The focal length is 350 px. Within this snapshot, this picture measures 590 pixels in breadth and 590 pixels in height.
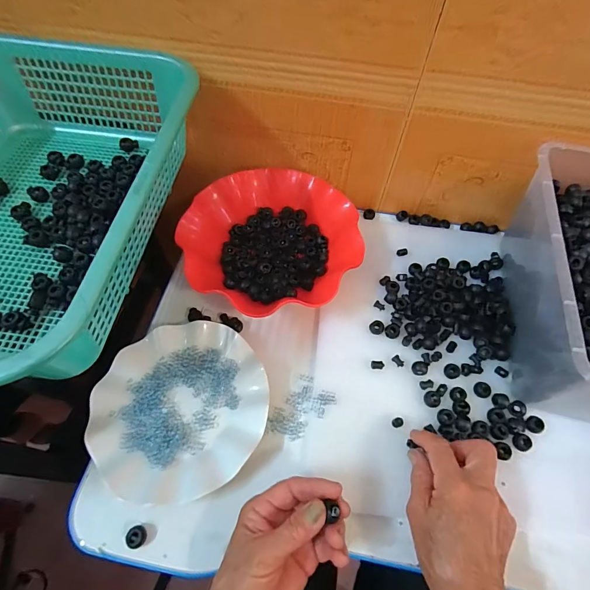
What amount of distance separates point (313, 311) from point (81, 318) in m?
0.28

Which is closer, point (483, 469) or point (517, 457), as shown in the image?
point (483, 469)

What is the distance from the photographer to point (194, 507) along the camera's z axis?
34.8 centimetres

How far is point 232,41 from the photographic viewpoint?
0.39 meters

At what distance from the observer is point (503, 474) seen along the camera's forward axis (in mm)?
360

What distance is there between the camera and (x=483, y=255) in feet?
1.61

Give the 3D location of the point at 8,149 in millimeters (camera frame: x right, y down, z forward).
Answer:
(-365, -186, 448)

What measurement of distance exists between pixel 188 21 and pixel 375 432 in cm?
48.5

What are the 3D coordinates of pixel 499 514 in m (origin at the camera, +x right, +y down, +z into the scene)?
(0.164, 0.176, 0.282)

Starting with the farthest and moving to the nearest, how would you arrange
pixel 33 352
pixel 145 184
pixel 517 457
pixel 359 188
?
pixel 359 188, pixel 517 457, pixel 145 184, pixel 33 352

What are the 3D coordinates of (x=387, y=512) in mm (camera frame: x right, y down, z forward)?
(91, 213, 345)

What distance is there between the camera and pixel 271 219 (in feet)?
1.69

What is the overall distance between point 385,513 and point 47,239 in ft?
1.46

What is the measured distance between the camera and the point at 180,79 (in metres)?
0.36

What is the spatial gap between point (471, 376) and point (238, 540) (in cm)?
29.9

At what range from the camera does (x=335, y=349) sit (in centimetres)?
42.3

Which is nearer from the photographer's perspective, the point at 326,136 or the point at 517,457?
the point at 517,457

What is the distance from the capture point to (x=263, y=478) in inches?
14.05

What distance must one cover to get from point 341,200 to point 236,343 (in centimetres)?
23.5

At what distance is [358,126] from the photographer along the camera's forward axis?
0.44 meters

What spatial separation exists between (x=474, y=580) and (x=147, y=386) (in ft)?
1.13

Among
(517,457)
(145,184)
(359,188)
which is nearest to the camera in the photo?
(145,184)

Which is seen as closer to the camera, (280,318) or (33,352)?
(33,352)
